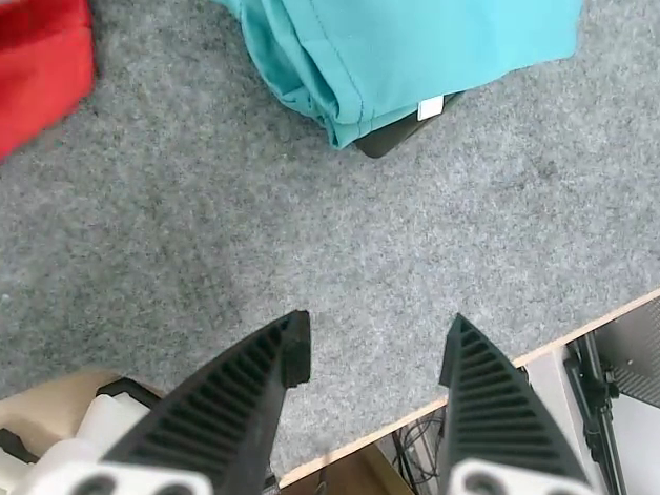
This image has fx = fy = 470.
How far away from the viewer does pixel (143, 139) sit? Reply in plain English.
About 217 mm.

From the camera, how far is pixel (259, 18)? Reply in plain English.
It's roughly 198 mm from the lens.

Does the camera see pixel (635, 140) from a shorter distance than pixel (476, 53)?
No

what depth is pixel (560, 343) at
Reply in plain English.
Maybe 297 mm.

